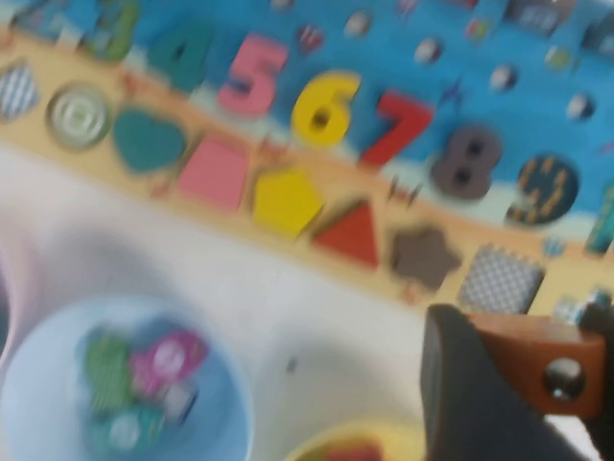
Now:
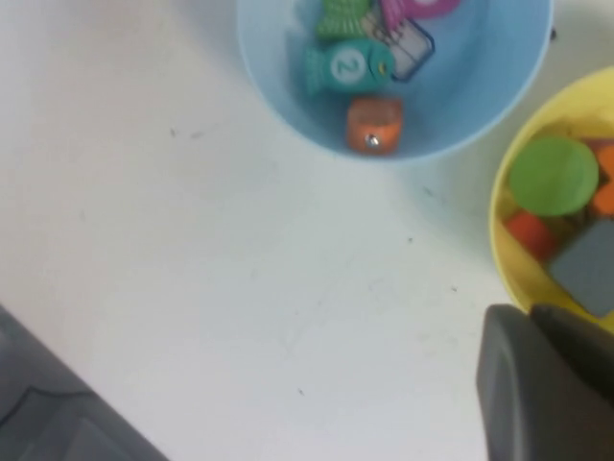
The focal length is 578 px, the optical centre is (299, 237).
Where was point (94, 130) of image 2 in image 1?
out of view
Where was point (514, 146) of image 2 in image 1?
out of view
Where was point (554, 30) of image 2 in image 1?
[293, 361]
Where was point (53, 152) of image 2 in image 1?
out of view
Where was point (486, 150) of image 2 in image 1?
out of view
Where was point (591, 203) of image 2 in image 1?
out of view
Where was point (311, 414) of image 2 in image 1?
out of view
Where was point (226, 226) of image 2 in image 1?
out of view
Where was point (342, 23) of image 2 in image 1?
[111, 398]
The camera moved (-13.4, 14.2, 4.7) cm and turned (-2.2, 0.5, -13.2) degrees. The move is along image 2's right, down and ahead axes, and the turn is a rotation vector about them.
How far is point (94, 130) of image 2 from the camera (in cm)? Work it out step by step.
In image 1: out of view, so can't triangulate
Depth ≈ 28.7 cm
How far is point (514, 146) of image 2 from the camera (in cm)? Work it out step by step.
In image 1: out of view, so can't triangulate
Depth ≈ 23.0 cm
